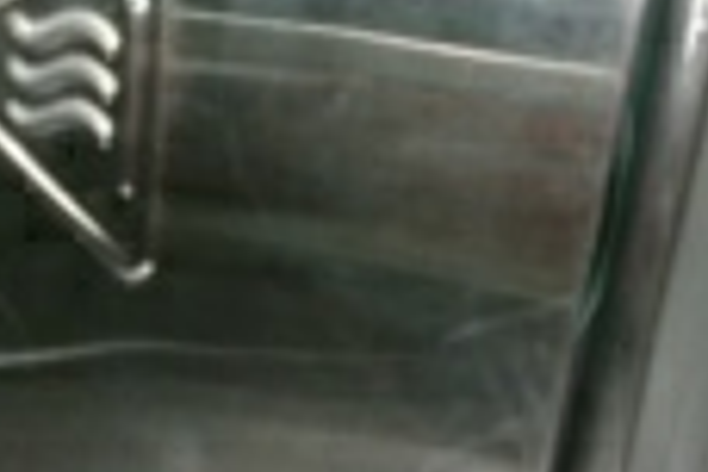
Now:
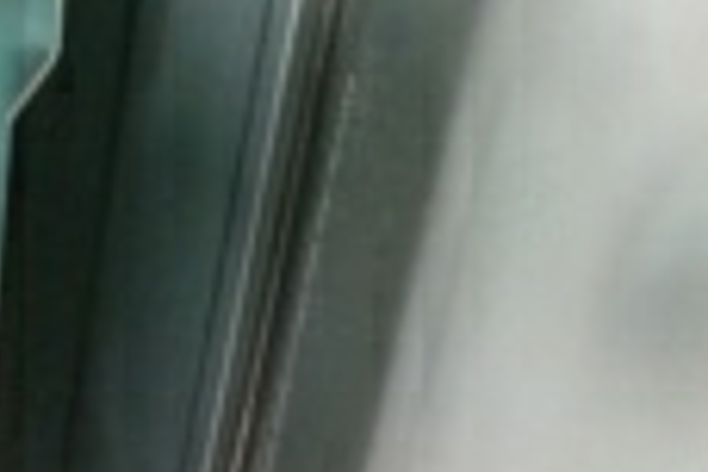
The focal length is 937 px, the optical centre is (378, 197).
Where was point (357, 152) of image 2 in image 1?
out of view
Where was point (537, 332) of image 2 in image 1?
out of view
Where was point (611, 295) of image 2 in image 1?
out of view
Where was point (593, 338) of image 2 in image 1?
out of view
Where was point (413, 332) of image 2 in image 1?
out of view
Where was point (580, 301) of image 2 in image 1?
out of view
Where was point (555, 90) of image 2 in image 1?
out of view
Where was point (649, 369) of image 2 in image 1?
out of view
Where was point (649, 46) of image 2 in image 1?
out of view
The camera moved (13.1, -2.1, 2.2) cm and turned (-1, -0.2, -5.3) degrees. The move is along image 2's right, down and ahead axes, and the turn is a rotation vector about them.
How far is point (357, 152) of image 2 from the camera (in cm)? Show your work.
Match in image 1: out of view, so can't triangulate
Depth ≈ 24.0 cm
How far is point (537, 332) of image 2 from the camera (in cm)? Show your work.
Match in image 1: out of view, so can't triangulate
Depth ≈ 22.7 cm
